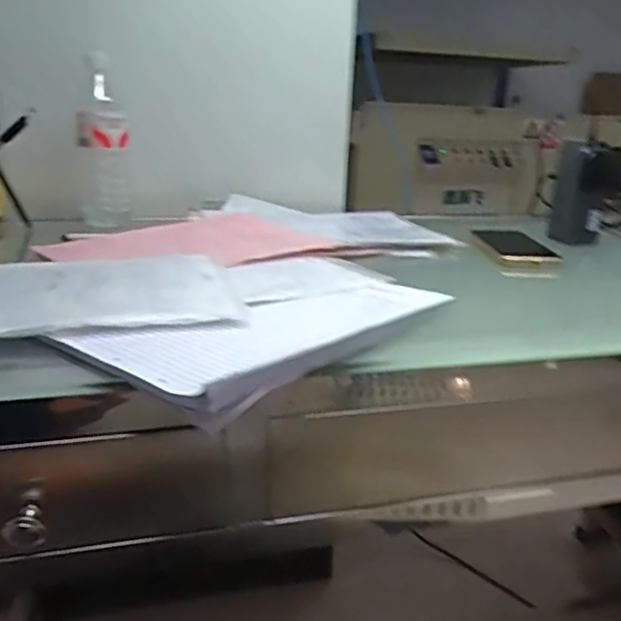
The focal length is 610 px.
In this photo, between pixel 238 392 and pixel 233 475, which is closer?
pixel 238 392

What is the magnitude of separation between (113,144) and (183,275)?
1.178 ft

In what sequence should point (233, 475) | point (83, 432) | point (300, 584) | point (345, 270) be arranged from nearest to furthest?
point (83, 432), point (233, 475), point (345, 270), point (300, 584)

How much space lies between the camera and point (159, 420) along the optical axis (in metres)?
0.402

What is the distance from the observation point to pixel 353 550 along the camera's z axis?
1236 mm

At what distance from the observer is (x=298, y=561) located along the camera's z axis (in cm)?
120.5

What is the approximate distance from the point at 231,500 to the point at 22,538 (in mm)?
145

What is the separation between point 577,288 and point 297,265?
0.384 meters

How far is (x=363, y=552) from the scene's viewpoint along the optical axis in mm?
1236

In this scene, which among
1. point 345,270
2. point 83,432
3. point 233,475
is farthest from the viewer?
point 345,270

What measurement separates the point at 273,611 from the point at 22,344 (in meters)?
0.975

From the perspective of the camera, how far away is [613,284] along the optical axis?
2.701 ft

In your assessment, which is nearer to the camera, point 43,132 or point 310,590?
point 43,132

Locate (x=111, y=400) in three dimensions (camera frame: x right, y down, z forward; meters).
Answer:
(-0.127, 0.058, 0.392)

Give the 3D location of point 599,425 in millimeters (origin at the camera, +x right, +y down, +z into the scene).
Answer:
(239, 95, 507)

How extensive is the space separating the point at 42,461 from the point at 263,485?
15.9 centimetres

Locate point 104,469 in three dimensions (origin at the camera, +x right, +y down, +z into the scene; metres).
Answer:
(-0.141, 0.109, 0.420)

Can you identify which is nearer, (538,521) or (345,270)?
(345,270)

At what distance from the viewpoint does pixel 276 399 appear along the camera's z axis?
0.423m

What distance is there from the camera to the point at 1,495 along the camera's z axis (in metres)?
0.404

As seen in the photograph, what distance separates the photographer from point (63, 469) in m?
0.412

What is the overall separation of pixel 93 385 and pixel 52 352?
0.176ft

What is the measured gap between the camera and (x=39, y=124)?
2.789 ft
